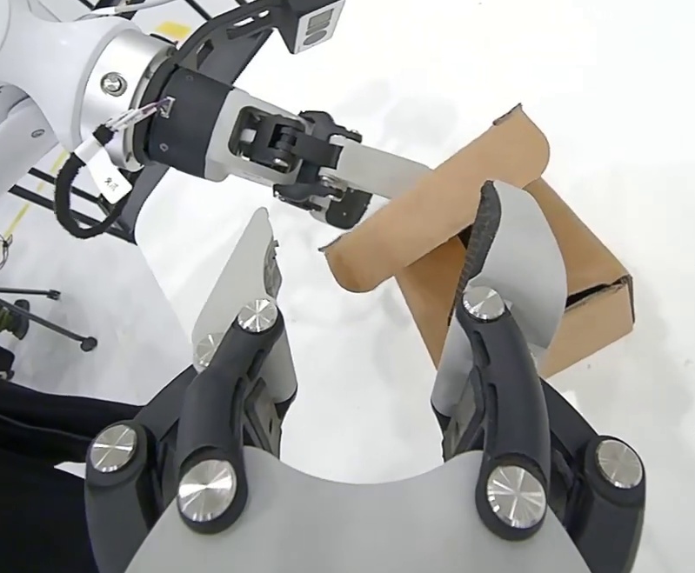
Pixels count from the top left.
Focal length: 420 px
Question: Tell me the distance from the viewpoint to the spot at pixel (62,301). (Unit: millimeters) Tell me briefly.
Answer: Estimated at 1995 millimeters.

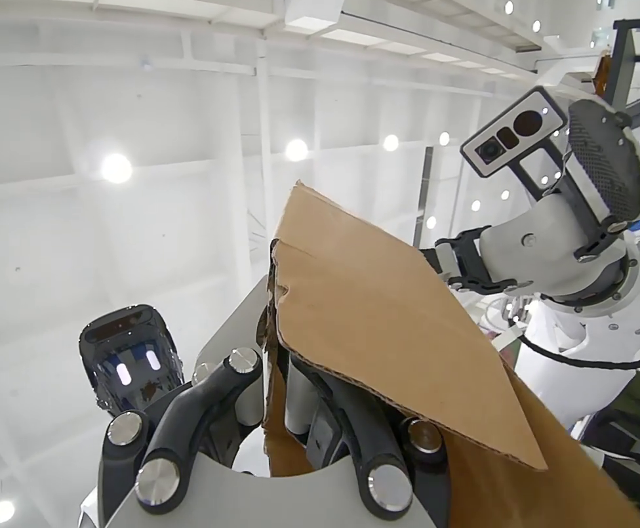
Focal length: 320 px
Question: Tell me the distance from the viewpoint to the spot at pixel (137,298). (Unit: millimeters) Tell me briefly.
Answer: Estimated at 3019 millimeters.

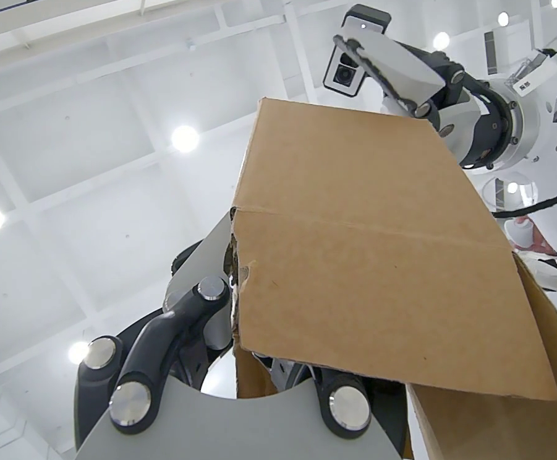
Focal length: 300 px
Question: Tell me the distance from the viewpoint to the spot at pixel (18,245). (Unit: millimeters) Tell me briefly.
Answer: Estimated at 3032 millimeters.

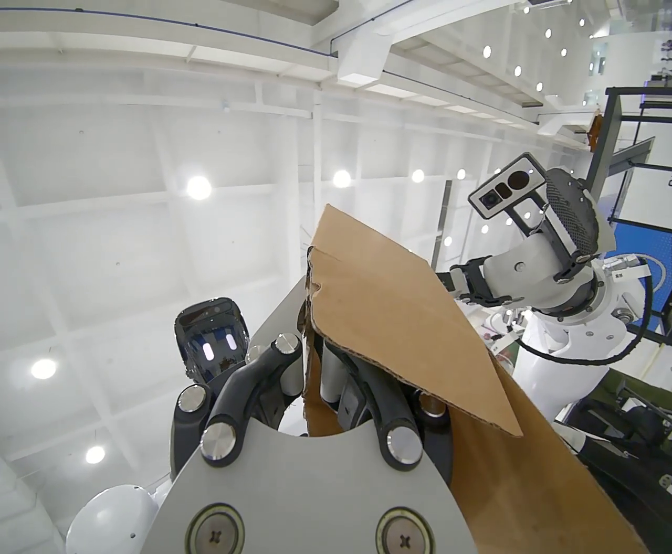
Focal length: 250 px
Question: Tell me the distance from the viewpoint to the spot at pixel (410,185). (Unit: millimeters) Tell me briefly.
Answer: Estimated at 4113 millimeters.

